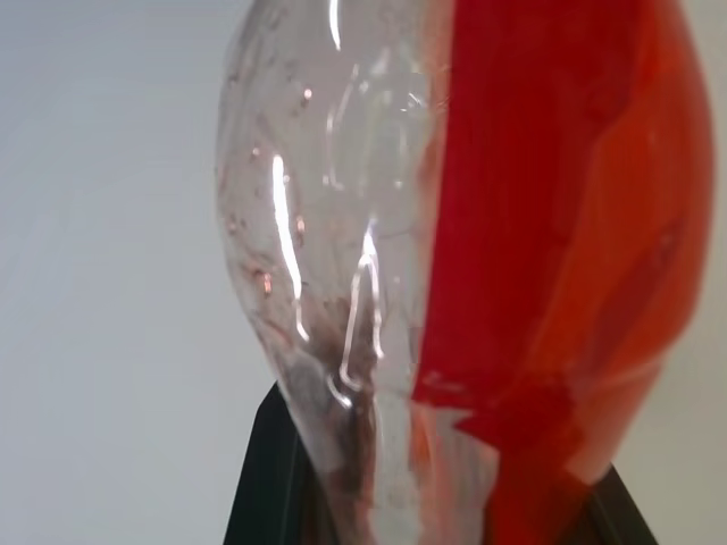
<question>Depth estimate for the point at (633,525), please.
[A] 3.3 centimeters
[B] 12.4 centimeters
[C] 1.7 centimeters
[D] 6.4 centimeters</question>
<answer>[D]</answer>
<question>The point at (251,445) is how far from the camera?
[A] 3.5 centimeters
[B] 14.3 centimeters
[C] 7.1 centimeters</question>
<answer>[C]</answer>
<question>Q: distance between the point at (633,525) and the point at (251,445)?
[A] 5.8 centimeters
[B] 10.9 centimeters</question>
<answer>[A]</answer>
